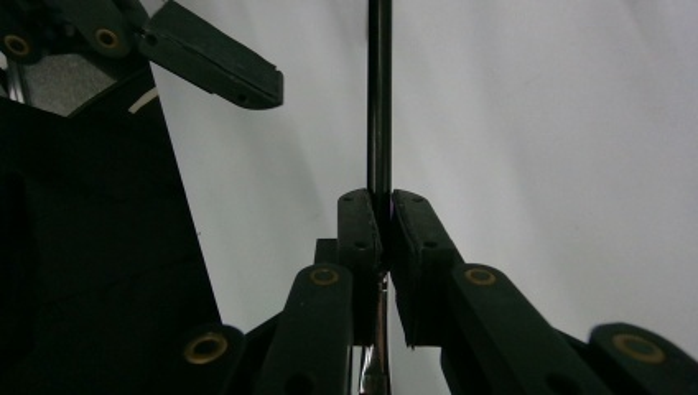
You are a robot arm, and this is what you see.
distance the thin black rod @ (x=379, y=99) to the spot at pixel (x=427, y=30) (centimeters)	13.2
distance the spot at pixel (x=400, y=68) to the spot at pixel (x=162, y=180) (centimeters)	20.4
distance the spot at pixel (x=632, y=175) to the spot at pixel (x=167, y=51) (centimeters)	20.4
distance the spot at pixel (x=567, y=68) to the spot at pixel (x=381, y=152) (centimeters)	14.8
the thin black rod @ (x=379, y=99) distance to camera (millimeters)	89
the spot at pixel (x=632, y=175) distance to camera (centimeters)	17.1
